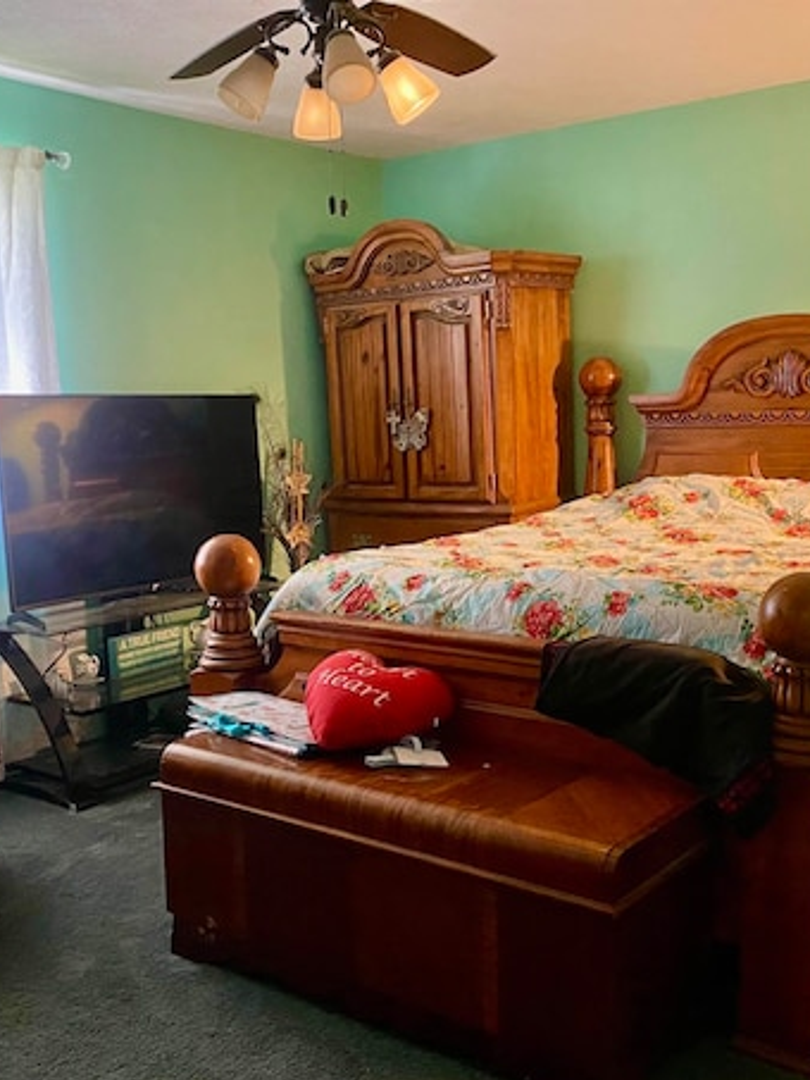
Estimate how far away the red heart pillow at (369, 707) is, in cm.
248.2
